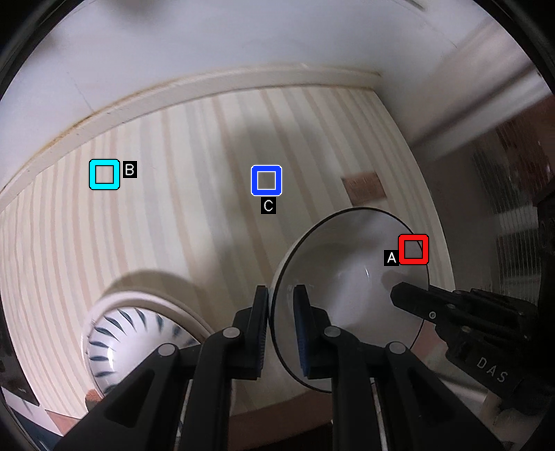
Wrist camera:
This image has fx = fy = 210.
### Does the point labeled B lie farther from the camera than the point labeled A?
Yes

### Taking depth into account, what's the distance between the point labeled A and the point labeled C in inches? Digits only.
8.0

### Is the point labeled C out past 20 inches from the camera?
No

